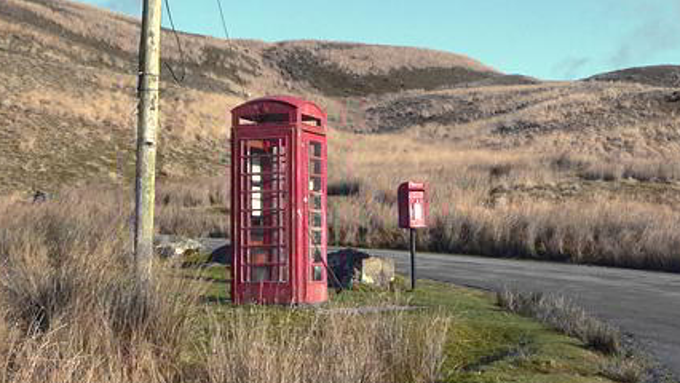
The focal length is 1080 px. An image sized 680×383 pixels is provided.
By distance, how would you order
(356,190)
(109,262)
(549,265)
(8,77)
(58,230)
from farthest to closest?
(8,77), (356,190), (549,265), (58,230), (109,262)

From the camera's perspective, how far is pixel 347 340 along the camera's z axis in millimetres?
8112

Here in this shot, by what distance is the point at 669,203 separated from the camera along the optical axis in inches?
1291

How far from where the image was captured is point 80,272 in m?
10.0

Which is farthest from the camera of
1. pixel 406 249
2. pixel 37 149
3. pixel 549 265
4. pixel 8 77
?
pixel 8 77

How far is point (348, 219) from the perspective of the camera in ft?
101

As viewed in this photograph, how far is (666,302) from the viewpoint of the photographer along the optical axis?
1576cm

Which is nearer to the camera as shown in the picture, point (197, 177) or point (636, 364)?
point (636, 364)

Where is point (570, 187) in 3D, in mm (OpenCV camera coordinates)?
(7991, -134, 36933)

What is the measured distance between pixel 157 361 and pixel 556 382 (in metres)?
3.24

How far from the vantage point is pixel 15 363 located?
24.6 ft

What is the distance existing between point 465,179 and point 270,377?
3349cm

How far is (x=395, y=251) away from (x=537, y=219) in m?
3.97

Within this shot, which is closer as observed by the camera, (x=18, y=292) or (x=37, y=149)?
(x=18, y=292)

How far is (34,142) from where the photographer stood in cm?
4780

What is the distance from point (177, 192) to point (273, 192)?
26.2 metres

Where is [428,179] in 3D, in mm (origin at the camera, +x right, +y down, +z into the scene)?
(3296, -455, 39789)

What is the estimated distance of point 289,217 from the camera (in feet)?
43.6

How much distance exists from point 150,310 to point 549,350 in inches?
156

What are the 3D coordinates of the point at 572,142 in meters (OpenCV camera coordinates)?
(14.37, -2.99, 65.72)

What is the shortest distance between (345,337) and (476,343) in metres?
3.12

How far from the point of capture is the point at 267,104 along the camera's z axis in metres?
13.5
